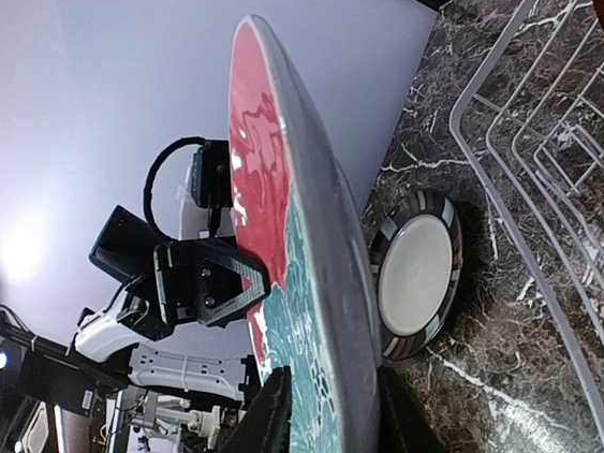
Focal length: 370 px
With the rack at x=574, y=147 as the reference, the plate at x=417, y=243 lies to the left in the picture.
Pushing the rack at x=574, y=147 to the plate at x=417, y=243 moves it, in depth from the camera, farther
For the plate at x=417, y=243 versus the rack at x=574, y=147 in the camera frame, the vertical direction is down.
